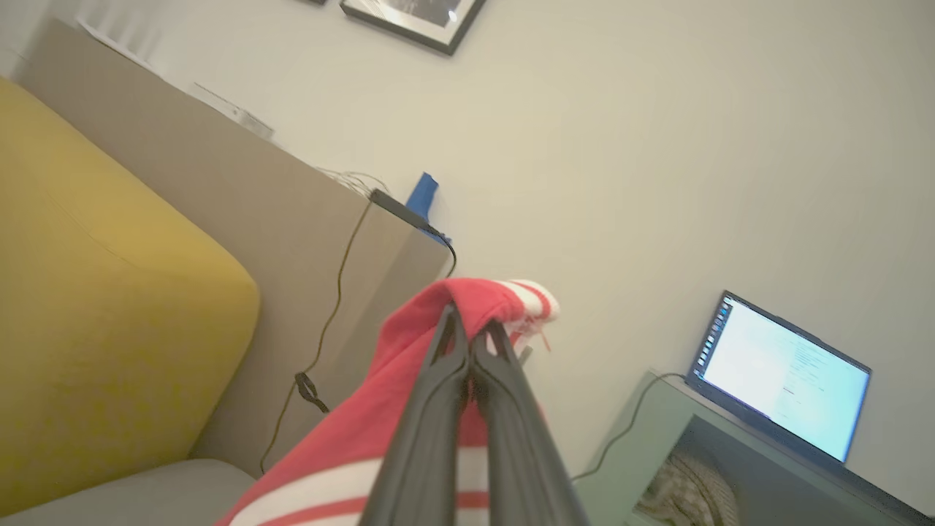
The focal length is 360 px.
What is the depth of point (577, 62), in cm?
92.2
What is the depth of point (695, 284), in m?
0.804
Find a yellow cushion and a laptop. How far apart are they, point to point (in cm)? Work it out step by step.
Yellow cushion: pixel (96, 307), depth: about 43.6 cm
Laptop: pixel (781, 372), depth: about 72.1 cm
Difference across the image: about 114.1 cm
Depth difference = 72.1 - 43.6 = 28.5 cm
Distance = sqrt(difference across the image^2 + depth difference^2) = sqrt(114.1^2 + 28.5^2) = 117.6 cm
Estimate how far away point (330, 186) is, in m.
0.718
